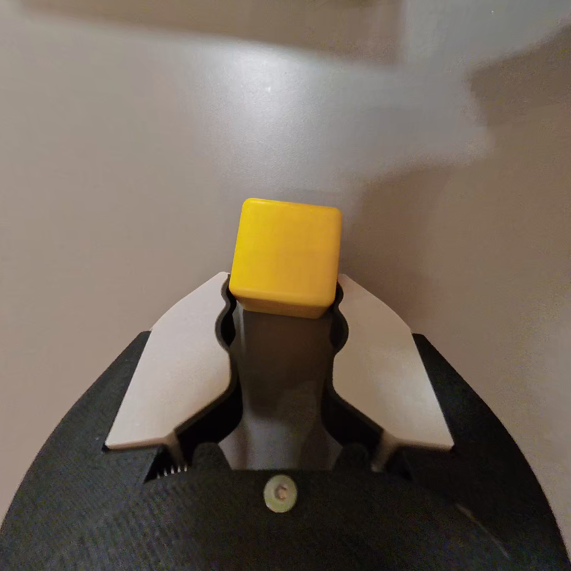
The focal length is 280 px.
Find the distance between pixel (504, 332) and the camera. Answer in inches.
5.8 in
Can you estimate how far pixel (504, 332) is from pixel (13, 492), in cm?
25.0 cm
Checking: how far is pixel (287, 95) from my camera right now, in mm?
184 mm
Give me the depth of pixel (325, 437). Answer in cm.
13.2 cm
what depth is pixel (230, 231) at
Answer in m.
0.160 m
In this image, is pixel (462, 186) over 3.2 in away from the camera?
yes
